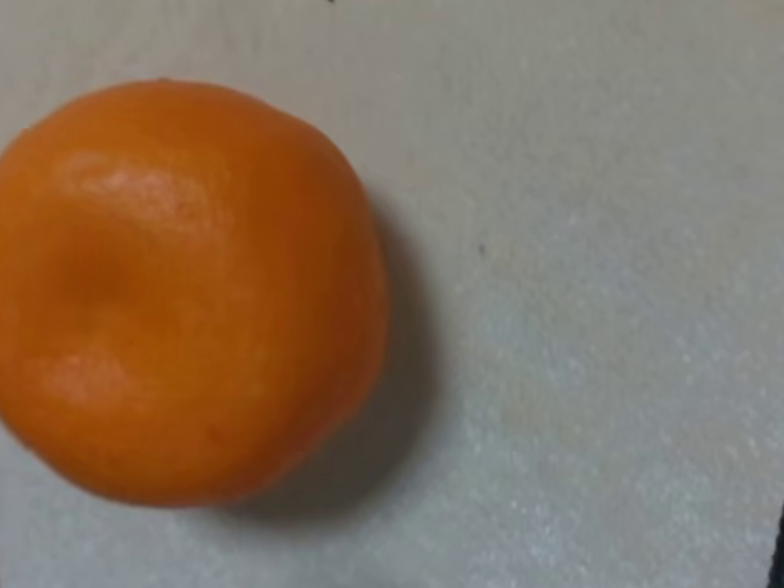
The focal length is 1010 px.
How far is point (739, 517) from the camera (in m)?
0.206
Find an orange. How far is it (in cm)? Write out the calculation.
Location: (168, 272)
Edges: (115, 86), (230, 500)
Size in the image = √((230 - 115)² + (500 - 86)²) = 430 px
Real size ≈ 7.1 cm
Distance = focal length · real size / size in the image = 1010 · 7.1 / 430 = 16.7 cm
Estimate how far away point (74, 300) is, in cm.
16.1
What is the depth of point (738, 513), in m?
0.206
